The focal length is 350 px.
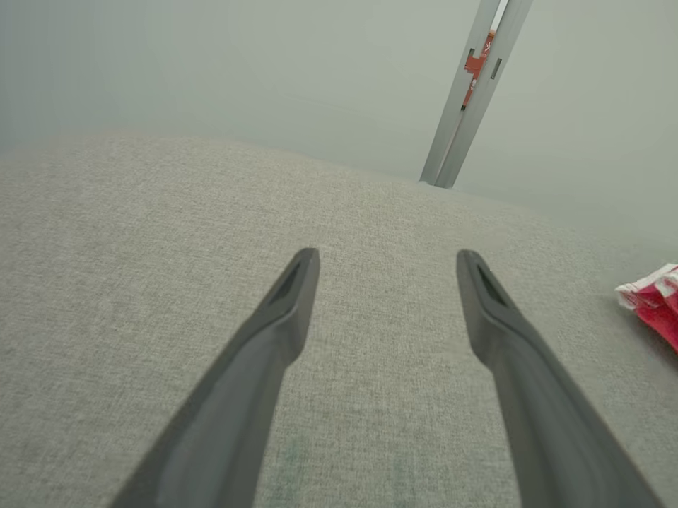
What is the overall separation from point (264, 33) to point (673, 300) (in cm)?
66.5

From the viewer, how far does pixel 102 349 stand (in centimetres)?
18.0

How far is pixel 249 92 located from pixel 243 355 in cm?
68.0

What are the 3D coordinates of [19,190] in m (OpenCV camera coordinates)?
(-0.238, -0.048, 0.272)

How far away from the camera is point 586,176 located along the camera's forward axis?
0.678 meters

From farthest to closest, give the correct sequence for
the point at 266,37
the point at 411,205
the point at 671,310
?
the point at 266,37 → the point at 411,205 → the point at 671,310

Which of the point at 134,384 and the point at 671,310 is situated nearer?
the point at 134,384

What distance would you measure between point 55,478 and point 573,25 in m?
0.792

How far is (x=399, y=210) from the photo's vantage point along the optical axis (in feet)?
1.090

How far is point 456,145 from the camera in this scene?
0.676 m

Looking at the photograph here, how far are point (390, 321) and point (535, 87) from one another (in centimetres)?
60.6

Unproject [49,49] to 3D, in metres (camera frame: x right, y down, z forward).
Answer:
(-0.524, -0.371, 0.641)

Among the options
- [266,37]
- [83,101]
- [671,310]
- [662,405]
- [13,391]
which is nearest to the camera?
[13,391]

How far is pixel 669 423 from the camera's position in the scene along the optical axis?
19.0 cm

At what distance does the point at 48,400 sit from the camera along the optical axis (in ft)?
0.522

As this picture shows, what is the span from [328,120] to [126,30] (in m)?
0.376

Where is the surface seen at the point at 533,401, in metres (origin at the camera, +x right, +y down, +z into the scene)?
(0.035, 0.027, 0.059)

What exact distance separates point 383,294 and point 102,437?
0.160m

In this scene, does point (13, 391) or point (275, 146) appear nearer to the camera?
point (13, 391)

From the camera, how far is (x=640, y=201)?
69.8 centimetres

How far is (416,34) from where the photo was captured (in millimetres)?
564

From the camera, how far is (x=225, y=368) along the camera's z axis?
0.229 ft

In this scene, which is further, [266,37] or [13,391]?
[266,37]
